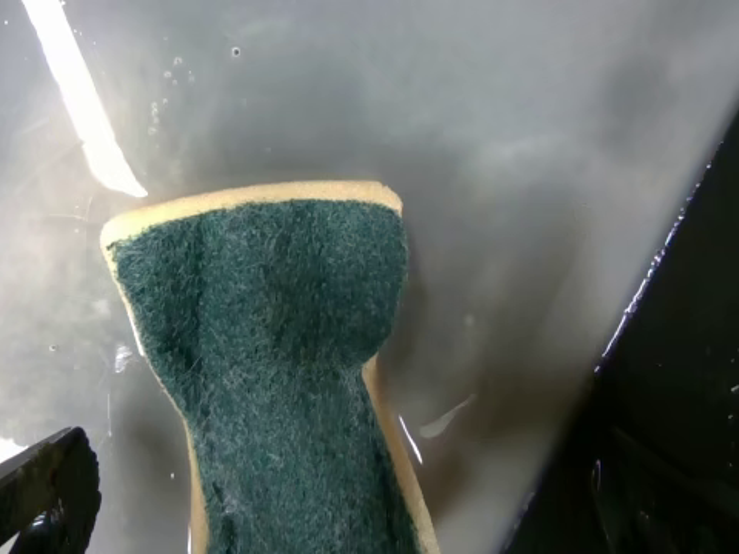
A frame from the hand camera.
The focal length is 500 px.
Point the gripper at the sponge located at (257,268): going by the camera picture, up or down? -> Up.
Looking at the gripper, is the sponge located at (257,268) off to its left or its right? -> Left.
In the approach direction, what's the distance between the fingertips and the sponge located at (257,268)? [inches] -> 0.5 inches.
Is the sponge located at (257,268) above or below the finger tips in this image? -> Above.
